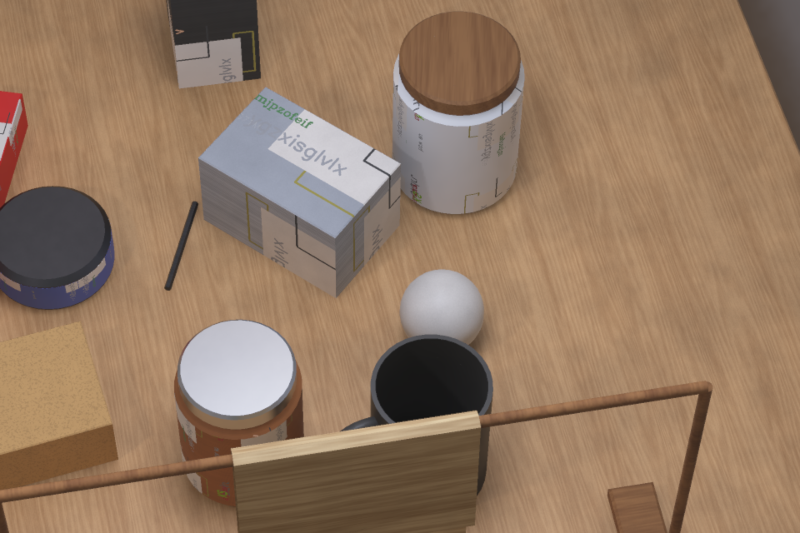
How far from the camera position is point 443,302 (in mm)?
1603

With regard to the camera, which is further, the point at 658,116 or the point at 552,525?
the point at 658,116

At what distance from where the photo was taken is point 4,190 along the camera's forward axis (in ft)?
5.597

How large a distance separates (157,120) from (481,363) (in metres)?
0.365

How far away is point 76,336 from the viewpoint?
159.4cm

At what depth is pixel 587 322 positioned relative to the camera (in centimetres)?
166.1

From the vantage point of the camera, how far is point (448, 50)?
1.634 meters

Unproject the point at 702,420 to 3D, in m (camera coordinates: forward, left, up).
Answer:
(1.352, -0.168, -0.085)

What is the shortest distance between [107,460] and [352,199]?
9.34 inches

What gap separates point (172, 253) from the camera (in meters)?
1.690

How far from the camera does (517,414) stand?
4.311 ft

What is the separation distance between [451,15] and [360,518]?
0.429 meters

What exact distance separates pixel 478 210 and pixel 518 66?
12.5 cm

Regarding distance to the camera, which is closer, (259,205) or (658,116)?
(259,205)

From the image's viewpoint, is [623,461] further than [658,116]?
No

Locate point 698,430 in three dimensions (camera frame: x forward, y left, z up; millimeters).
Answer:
(1361, -167, -91)

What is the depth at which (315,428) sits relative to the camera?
1611mm
